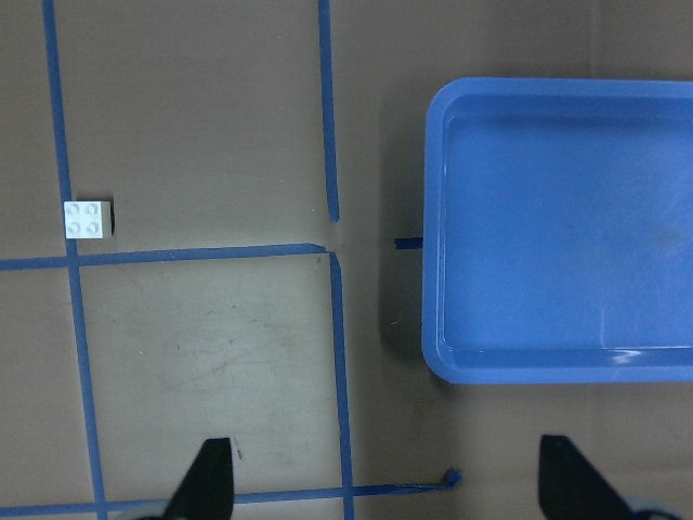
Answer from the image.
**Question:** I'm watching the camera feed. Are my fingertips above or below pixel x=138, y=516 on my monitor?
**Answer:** In the photo, the fingertips are above pixel x=138, y=516.

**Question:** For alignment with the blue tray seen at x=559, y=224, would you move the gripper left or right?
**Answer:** Looks like right.

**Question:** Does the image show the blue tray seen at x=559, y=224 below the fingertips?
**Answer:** No.

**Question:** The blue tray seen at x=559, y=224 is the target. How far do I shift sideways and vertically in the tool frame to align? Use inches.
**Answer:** It's 7.2 inches to the right and 2.3 inches up in the gripper's frame.

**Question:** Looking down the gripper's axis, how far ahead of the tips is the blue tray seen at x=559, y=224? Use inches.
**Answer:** About 12.3 inches.

